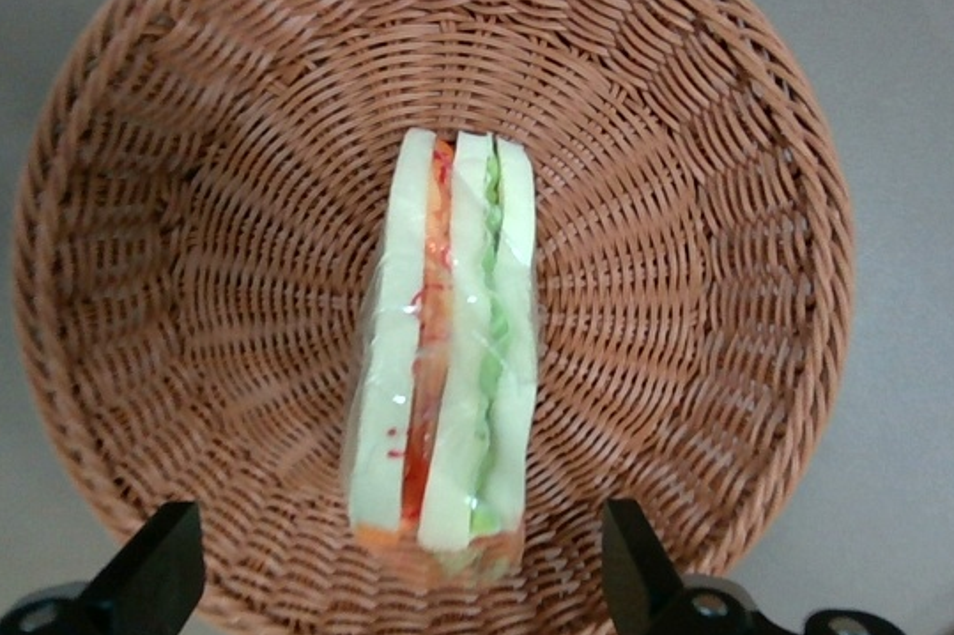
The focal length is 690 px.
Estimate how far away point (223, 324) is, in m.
0.28
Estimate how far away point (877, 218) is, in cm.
28.2
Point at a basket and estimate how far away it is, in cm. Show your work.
Location: (361, 0)
Endpoints: (15, 269), (850, 269)
Apparent size = 850 - 15 = 835 px
Actual size ≈ 28.8 cm
Depth = focal length * actual size / apparent size = 690 * 28.8 / 835 = 23.8 cm
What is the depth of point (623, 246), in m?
0.27
